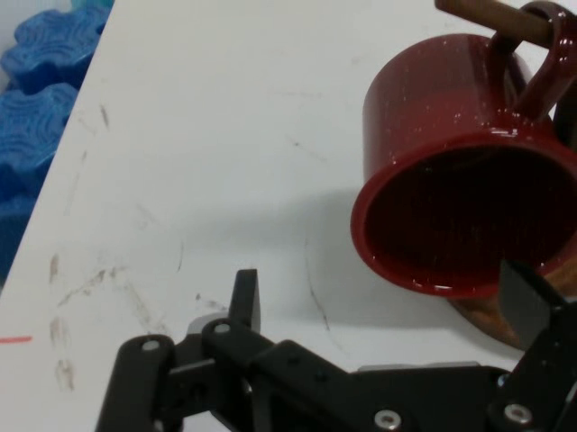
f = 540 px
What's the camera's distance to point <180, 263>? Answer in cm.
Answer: 35.0 cm from the camera.
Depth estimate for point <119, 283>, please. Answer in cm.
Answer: It's roughly 34.9 cm from the lens.
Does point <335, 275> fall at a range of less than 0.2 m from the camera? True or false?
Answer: false
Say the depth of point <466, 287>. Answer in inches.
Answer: I'd say 10.3 in.
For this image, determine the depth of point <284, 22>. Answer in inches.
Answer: About 20.1 in from the camera.
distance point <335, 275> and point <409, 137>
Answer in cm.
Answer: Roughly 12.9 cm in a straight line.
